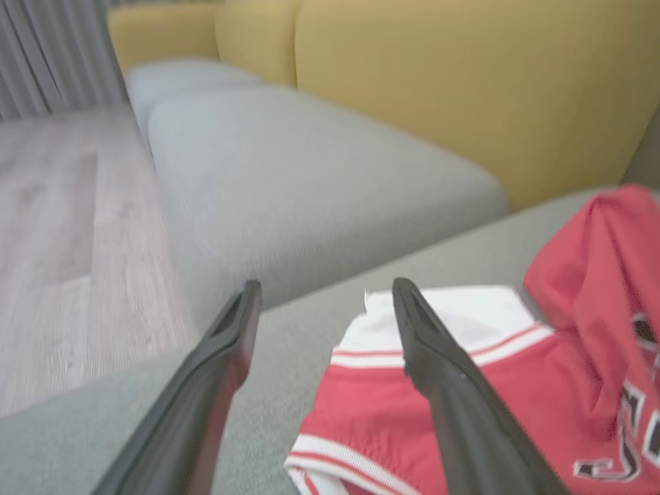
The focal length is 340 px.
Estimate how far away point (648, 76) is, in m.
0.549
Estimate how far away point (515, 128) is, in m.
0.617
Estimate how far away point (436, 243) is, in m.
0.531
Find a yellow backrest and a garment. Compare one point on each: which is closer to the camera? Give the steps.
Yellow backrest: pixel (521, 80), depth ≈ 58.4 cm
Garment: pixel (628, 383), depth ≈ 16.7 cm
Depths: 16.7 < 58.4
Closer: garment
